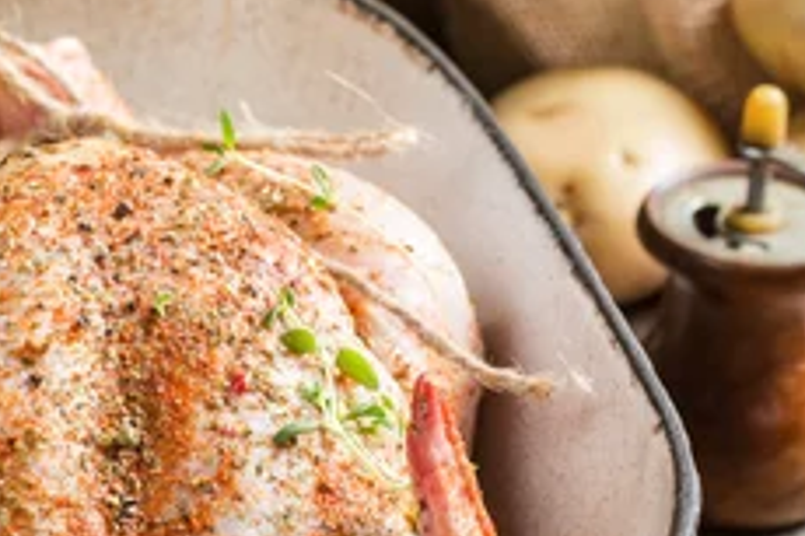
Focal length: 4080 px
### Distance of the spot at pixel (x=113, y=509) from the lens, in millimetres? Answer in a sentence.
Its depth is about 894 millimetres.

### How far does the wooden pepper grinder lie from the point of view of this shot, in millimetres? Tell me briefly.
Estimated at 1167 millimetres.

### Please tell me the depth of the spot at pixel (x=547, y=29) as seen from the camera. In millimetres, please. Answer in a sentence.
I'd say 1354 millimetres.

